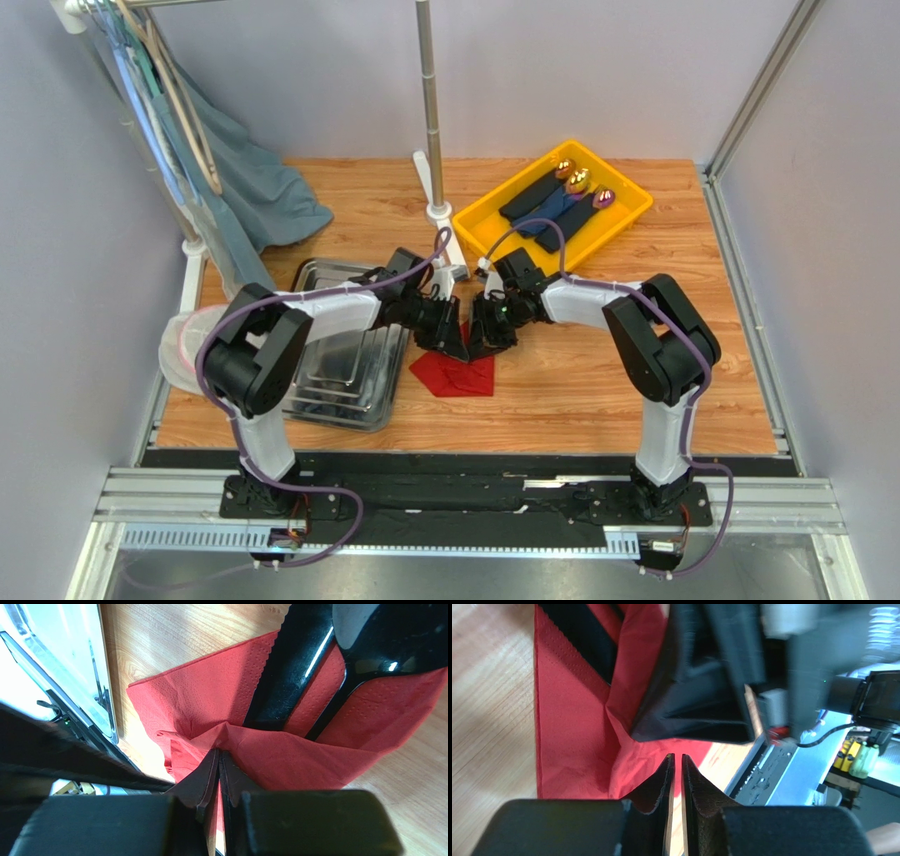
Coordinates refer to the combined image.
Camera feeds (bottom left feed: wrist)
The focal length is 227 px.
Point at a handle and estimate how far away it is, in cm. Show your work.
Pixel: (294, 672)
Edges: (269, 657), (312, 675)
Size in pixels = √((312 - 269)² + (675 - 657)²) = 47 px
Actual size ≈ 1.9 cm
Depth = focal length × actual size / size in pixels = 227 × 1.9 / 47 = 9.2 cm
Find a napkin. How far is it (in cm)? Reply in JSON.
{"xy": [294, 756], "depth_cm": 10.3}
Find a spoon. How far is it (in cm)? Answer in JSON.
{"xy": [389, 635], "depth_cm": 6.2}
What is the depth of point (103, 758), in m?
0.105
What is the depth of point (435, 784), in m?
0.076
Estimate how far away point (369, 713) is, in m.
0.076
